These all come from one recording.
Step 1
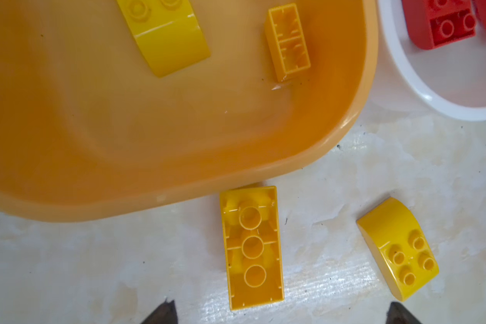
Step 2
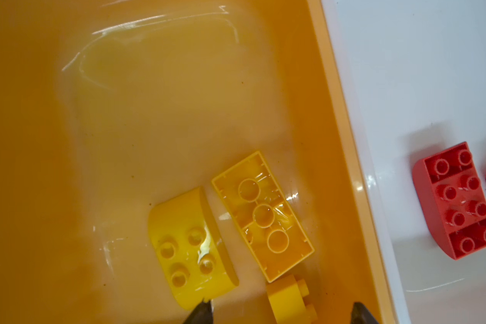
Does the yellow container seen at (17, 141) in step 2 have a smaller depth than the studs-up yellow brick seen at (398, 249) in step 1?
Yep
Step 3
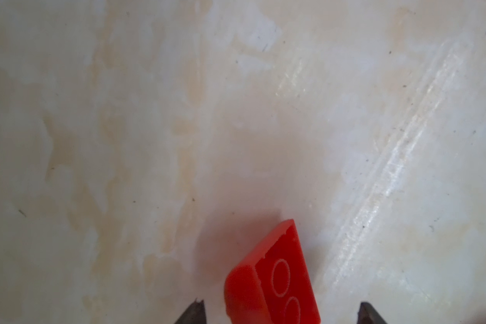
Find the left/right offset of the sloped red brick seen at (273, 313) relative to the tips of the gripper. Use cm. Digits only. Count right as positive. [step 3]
-0.2
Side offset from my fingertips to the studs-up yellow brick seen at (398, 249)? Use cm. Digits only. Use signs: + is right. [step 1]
7.7
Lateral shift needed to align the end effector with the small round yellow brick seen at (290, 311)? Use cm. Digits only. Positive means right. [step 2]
0.7
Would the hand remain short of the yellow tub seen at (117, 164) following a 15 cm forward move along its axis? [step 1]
Nope
